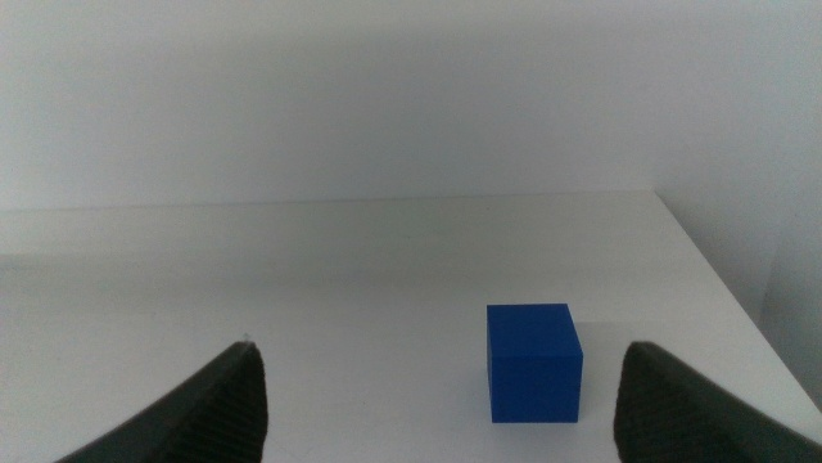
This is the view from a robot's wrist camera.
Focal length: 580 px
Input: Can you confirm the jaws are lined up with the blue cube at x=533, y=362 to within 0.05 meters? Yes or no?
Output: No
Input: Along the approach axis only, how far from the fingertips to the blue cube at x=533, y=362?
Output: The blue cube at x=533, y=362: 6.9 inches.
